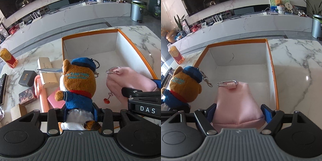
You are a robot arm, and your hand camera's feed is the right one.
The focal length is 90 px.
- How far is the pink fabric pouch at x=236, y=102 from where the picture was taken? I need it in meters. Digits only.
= 0.127
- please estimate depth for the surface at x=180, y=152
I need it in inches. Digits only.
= 1.2
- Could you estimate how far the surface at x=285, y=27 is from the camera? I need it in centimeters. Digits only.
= 131.6
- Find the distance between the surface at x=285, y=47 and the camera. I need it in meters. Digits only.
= 0.412
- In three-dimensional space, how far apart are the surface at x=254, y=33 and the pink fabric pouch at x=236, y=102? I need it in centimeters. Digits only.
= 163.2
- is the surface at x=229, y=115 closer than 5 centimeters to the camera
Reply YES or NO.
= NO
